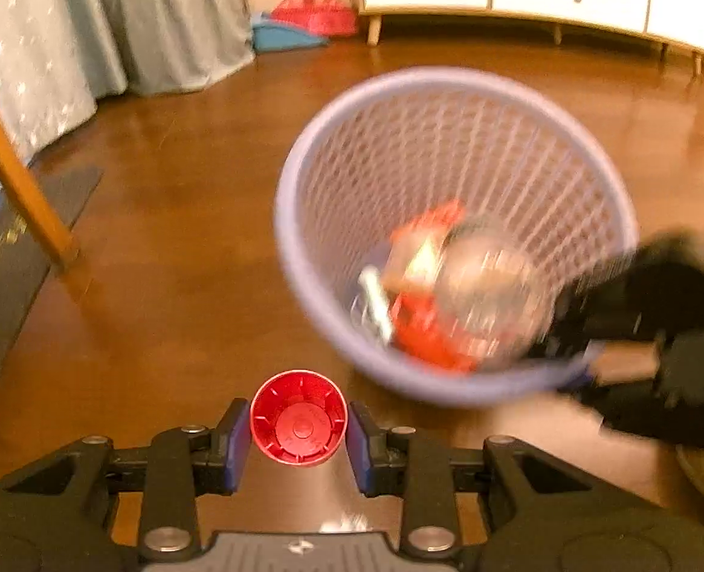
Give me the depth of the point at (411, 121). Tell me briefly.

The point at (411, 121) is at a depth of 33.3 centimeters.

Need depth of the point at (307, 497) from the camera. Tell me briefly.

The camera depth at the point at (307, 497) is 35.6 centimeters.

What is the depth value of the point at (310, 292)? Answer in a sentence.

Measured from the camera, the point at (310, 292) is 24.6 centimeters away.

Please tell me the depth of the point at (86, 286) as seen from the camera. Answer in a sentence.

The point at (86, 286) has a depth from the camera of 55.4 centimeters.

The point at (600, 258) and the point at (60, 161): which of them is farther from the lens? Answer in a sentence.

Given the point at (600, 258) and the point at (60, 161), the farther one from the lens is the point at (60, 161).

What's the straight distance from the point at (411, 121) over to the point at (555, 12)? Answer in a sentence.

Between the point at (411, 121) and the point at (555, 12), the distance is 123.7 centimeters.

